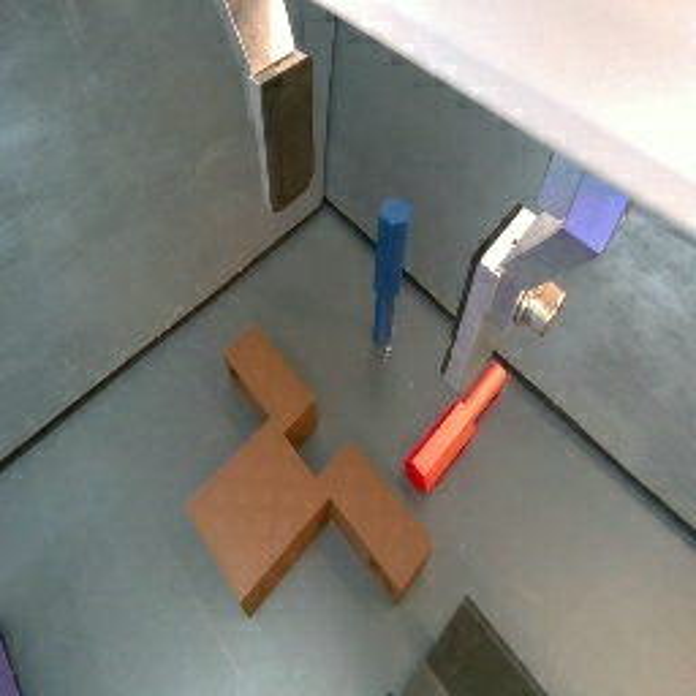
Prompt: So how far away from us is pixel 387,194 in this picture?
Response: About 0.405 meters.

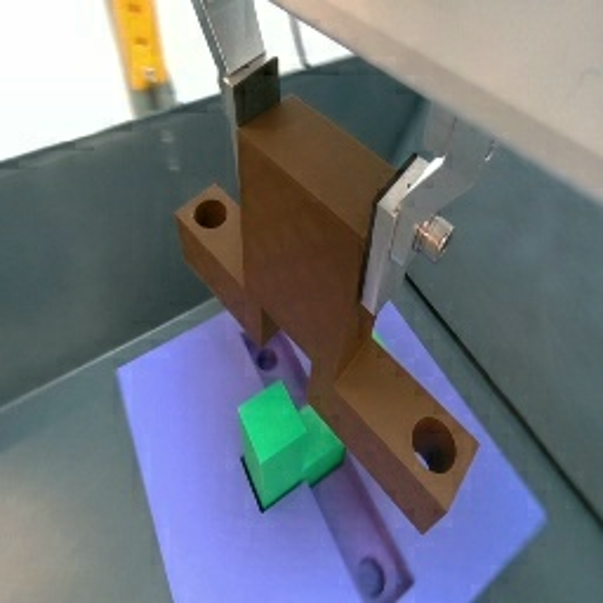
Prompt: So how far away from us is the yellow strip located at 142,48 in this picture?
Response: About 0.321 meters.

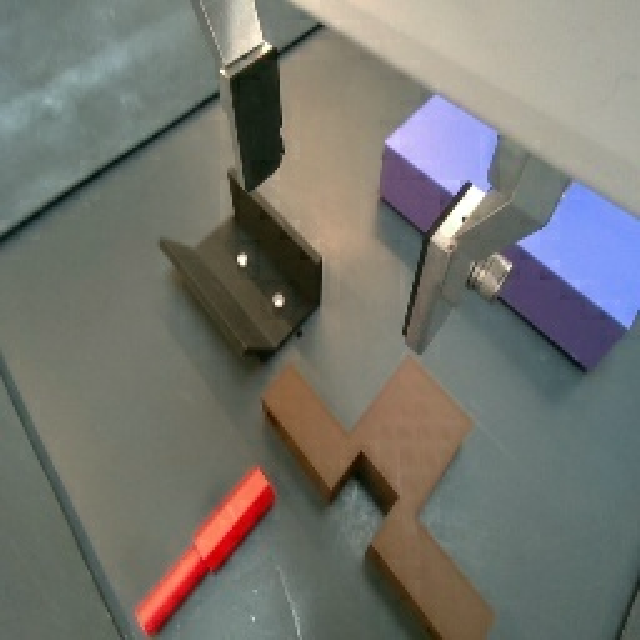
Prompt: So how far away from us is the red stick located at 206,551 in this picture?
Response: About 0.253 meters.

